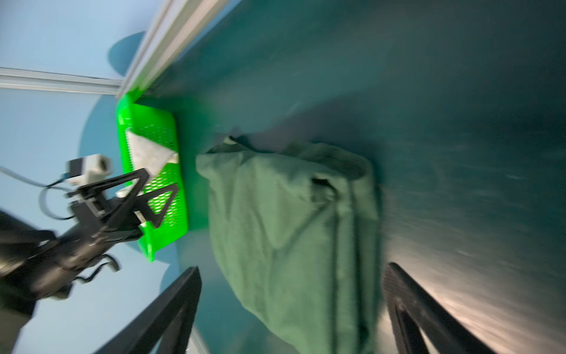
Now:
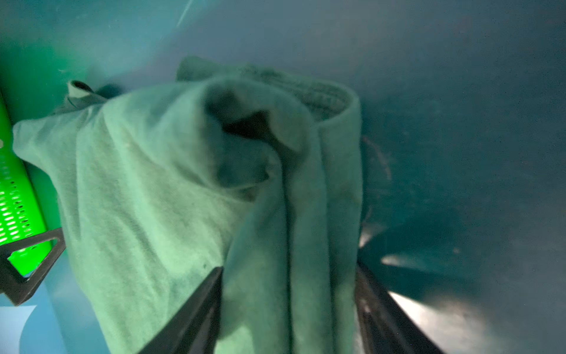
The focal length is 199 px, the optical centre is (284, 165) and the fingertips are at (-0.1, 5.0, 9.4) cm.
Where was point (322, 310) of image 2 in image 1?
[350, 263]
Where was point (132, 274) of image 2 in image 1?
[252, 242]
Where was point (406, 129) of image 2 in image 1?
[400, 184]
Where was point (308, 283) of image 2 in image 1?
[344, 250]
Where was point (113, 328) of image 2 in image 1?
[239, 272]
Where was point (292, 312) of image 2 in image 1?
[336, 264]
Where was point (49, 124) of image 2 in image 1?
[218, 158]
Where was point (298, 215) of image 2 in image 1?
[342, 220]
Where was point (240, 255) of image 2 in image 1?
[311, 234]
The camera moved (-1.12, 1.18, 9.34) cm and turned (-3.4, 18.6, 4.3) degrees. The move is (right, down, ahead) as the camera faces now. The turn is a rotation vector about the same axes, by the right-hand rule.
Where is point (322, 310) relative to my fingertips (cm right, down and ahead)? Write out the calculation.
Same point in image 1: (350, 263)
Lens distortion: small, but non-square pixels can throw off triangulation
Depth by eye ≈ 8.1 cm
Right of the camera ≈ 1.5 cm
Down from the camera ≈ 5.5 cm
From the fingertips = (right, down, depth) - fingertips = (1.5, 5.5, 8.1) - (-0.1, 5.0, 9.4) = (1.6, 0.5, -1.3) cm
Would the fingertips close on that exact spot? yes
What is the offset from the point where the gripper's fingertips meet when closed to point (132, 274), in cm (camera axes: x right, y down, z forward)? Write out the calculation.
Same point in image 1: (252, 242)
Lens distortion: small
With the camera's turn undone = (252, 242) rotated by (3.4, -18.6, -4.3) degrees = (187, 241)
Parallax in x = 187 - 132 = 55 px
Pixels from centre = 187 - 284 = -97 px
Depth = (focal length × move right - pixels from centre × move ahead) / parallax = (199 × (-1.12) - (-97) × 9.34) / 55 = (-222.88 - (-905.98)) / 55 = 683.1 / 55 = 12.4 cm
Right of the camera ≈ -9.5 cm
Down from the camera ≈ 6.4 cm
From the fingertips = (right, down, depth) - fingertips = (-9.5, 6.4, 12.4) - (-0.1, 5.0, 9.4) = (-9.4, 1.4, 3.0) cm
Would the fingertips close on that exact spot? no
